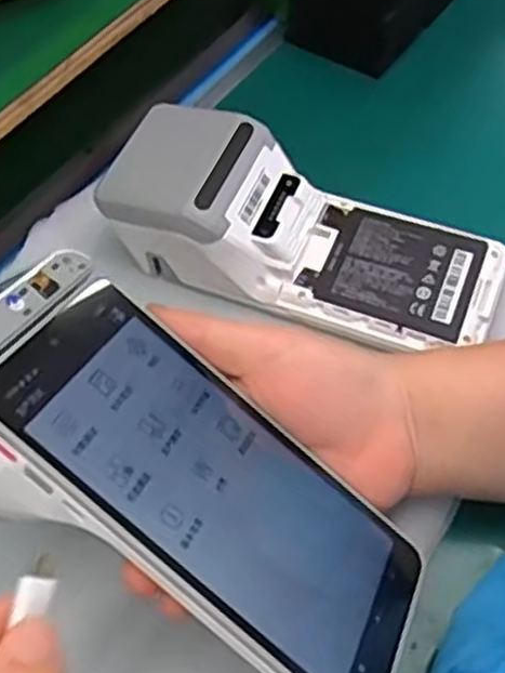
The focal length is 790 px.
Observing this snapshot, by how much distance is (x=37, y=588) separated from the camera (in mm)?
227

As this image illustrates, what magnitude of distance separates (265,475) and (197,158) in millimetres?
171

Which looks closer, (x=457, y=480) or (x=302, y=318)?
(x=457, y=480)

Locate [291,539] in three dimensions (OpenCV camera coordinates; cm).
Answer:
(1.4, 7.1, 28.5)

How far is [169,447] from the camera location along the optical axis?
27.6 centimetres

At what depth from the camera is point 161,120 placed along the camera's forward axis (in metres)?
0.409

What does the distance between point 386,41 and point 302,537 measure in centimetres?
33.2

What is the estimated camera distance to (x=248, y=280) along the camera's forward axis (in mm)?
399

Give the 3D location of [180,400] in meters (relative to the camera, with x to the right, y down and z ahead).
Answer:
(-0.026, 0.023, 0.290)

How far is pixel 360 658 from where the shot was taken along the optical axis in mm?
273

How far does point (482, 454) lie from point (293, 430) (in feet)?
0.253

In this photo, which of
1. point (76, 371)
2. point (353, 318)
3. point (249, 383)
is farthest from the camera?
point (353, 318)

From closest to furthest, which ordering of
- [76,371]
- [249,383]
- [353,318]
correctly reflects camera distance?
[76,371], [249,383], [353,318]

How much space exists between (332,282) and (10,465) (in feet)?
0.658

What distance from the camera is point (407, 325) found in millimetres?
385

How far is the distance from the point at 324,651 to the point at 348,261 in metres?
0.200

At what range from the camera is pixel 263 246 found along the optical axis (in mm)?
390

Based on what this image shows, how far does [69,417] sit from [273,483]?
80 millimetres

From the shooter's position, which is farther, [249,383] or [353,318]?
[353,318]

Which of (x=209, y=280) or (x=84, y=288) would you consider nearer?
(x=84, y=288)

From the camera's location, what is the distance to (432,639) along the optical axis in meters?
0.332

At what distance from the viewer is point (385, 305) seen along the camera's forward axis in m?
0.390

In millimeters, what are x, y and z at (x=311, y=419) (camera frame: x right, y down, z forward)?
(23, 31, 309)
